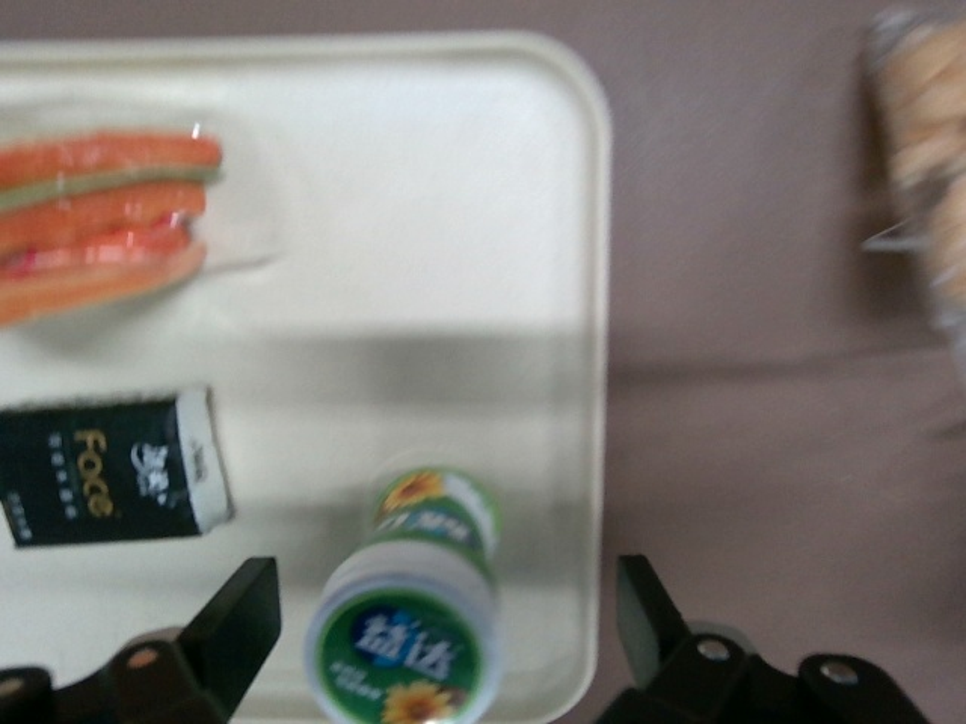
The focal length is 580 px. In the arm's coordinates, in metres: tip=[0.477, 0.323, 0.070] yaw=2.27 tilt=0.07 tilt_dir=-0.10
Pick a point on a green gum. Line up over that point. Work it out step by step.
Green gum: at (409, 604)
Where the gripper would land: (453, 562)
Offset right in the image ≈ -0.009 m
Offset up in the image ≈ -0.004 m
Image right, in the arm's axes = (cos(yaw), sin(yaw)) = (cos(2.27), sin(2.27)) = (-0.644, 0.765)
Image up, in the arm's axes = (-sin(yaw), cos(yaw)) = (-0.765, -0.644)
Move = offset right * image right + offset up * image up = -0.009 * (-0.644, 0.765) + (-0.004) * (-0.765, -0.644) = (0.009, -0.004) m
Goal = tip + move = (0.477, 0.323) + (0.009, -0.004) = (0.486, 0.319) m
Distance to move = sqrt(0.009^2 + (-0.004)^2) = 0.010 m
Lined up to begin with (within 0.02 m)? 0.010 < 0.02, so yes
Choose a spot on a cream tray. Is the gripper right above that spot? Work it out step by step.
Cream tray: at (453, 228)
Where the gripper would land: (453, 562)
Offset right in the image ≈ -0.006 m
Offset up in the image ≈ 0.091 m
Image right, in the arm's axes = (cos(yaw), sin(yaw)) = (cos(2.27), sin(2.27)) = (-0.644, 0.765)
Image up, in the arm's axes = (-sin(yaw), cos(yaw)) = (-0.765, -0.644)
Move = offset right * image right + offset up * image up = -0.006 * (-0.644, 0.765) + 0.091 * (-0.765, -0.644) = (-0.066, -0.063) m
Goal = tip + move = (0.477, 0.323) + (-0.066, -0.063) = (0.411, 0.260) m
Distance to move = sqrt((-0.066)^2 + (-0.063)^2) = 0.091 m
Lined up (within 0.02 m)? 0.091 >= 0.02, so no
